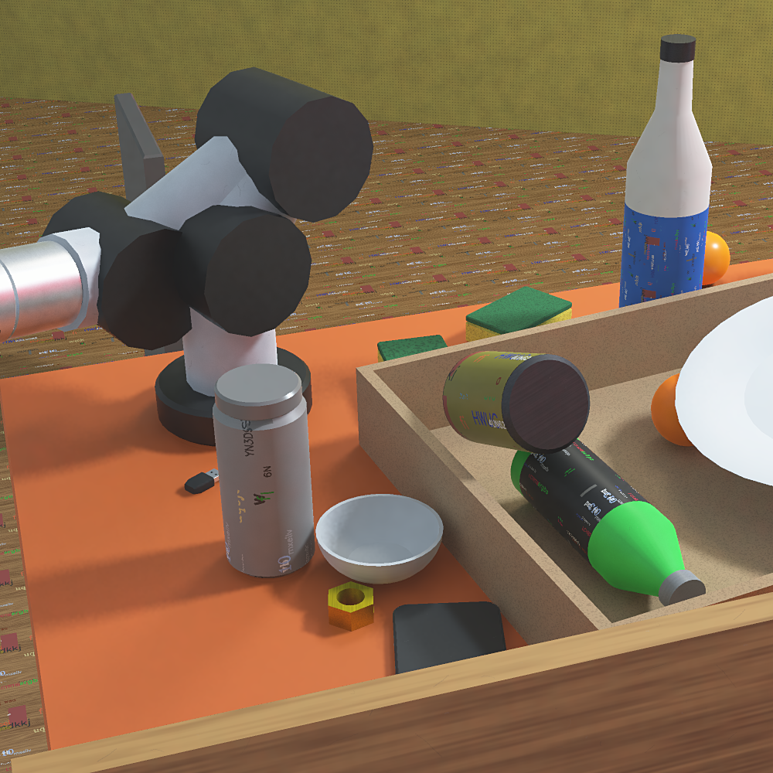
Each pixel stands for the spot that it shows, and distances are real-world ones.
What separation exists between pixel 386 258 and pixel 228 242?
2324 mm

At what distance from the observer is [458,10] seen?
4177 millimetres

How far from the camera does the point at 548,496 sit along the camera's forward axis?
3.561ft

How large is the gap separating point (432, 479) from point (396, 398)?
90mm

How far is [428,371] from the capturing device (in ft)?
4.036

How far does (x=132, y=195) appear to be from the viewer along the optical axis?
258.9 centimetres

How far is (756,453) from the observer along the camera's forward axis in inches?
43.73

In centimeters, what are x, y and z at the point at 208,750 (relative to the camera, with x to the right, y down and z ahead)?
(-8.0, 16.4, 64.7)

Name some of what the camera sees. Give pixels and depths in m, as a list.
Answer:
- nut (351, 606): 1.017 m
- USB stick (202, 481): 1.183 m

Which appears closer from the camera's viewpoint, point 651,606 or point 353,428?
point 651,606

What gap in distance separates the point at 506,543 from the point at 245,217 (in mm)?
360

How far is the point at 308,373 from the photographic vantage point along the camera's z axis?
4.247ft

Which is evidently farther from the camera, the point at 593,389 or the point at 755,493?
the point at 593,389

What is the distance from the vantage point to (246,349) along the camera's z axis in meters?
1.237

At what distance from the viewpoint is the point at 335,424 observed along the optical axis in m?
1.278

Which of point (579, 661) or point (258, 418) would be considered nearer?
point (579, 661)

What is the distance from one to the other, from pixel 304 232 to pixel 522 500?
8.342 feet

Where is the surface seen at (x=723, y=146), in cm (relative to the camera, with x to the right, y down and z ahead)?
(96.7, -68.8, 411.6)
